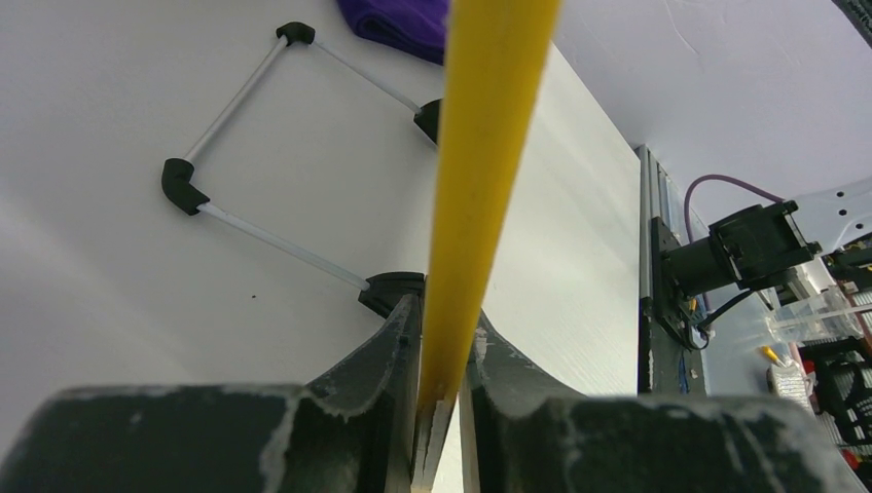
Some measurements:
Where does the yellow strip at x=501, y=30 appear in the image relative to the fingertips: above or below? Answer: Above
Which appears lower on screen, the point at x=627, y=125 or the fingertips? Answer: The fingertips
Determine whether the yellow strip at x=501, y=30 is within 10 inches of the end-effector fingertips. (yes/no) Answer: Yes
